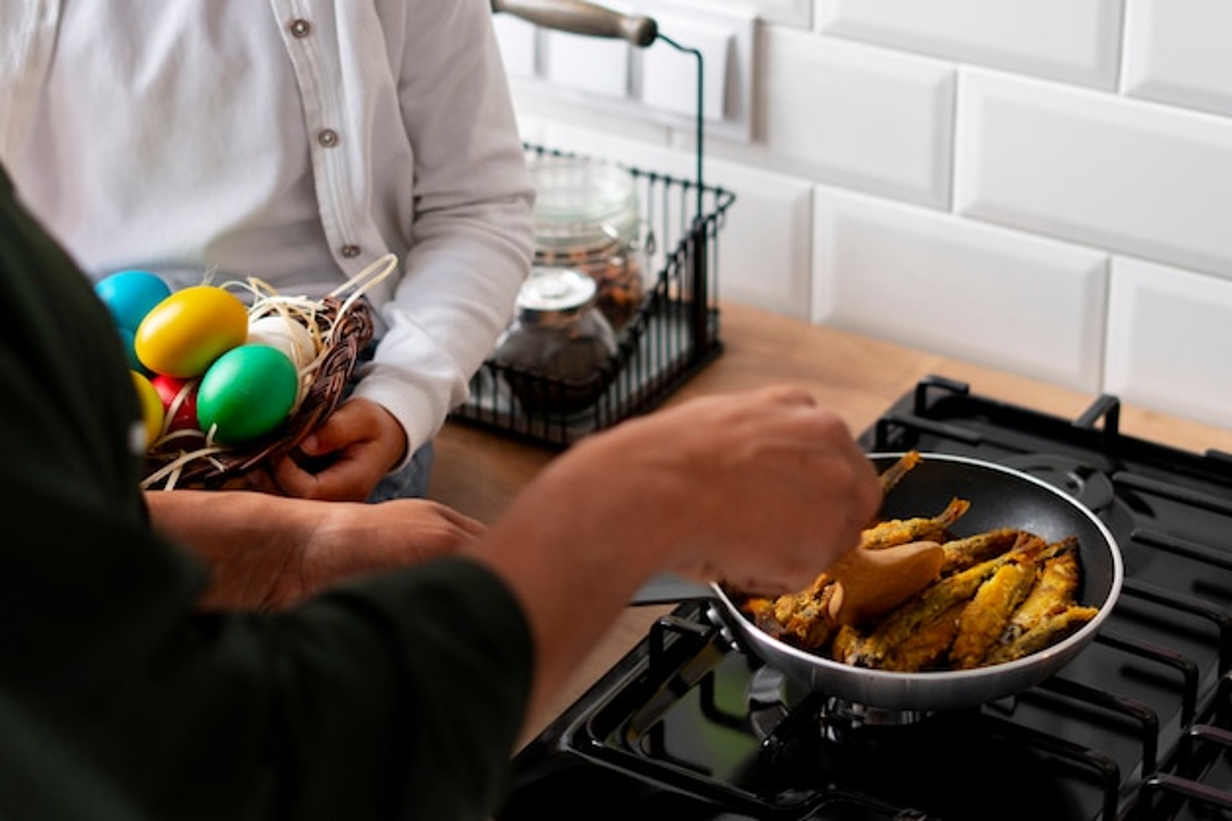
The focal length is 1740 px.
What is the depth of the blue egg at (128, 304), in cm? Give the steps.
Edge pixels: (163, 278), (117, 326)
True span ≈ 4.3 cm
Apparent span = √((163 − 117)² + (326 − 278)²) = 66 px
Depth = focal length × true span ÷ apparent span = 1740 × 4.3 ÷ 66 = 113.4 cm
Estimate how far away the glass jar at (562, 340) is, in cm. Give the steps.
Edge pixels: (554, 267), (554, 414)
True span ≈ 11.9 cm
Apparent span = 414 − 267 = 147 px
Depth = focal length × true span ÷ apparent span = 1740 × 11.9 ÷ 147 = 140.9 cm
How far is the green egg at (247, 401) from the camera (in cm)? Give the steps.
Edge pixels: (196, 394), (297, 394)
True span ≈ 6.2 cm
Apparent span = 297 − 196 = 101 px
Depth = focal length × true span ÷ apparent span = 1740 × 6.2 ÷ 101 = 106.8 cm
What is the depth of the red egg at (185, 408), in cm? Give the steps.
Edge pixels: (165, 376), (165, 433)
True span ≈ 3.6 cm
Apparent span = 433 − 376 = 57 px
Depth = focal length × true span ÷ apparent span = 1740 × 3.6 ÷ 57 = 109.9 cm
